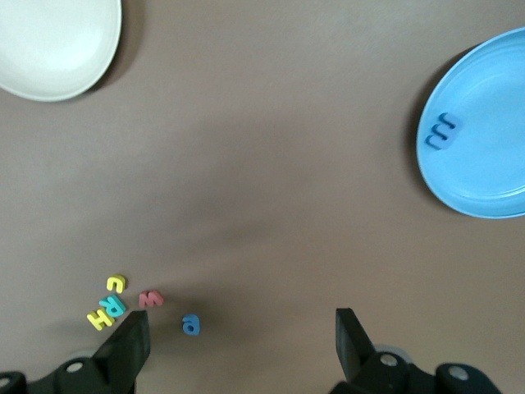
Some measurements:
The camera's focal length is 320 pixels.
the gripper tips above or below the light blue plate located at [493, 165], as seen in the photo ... below
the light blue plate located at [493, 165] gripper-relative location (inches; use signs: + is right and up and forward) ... [10.9, 2.9, 8.1]
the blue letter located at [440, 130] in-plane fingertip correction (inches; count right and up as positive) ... [8.1, 4.4]
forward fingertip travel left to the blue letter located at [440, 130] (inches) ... 7.6
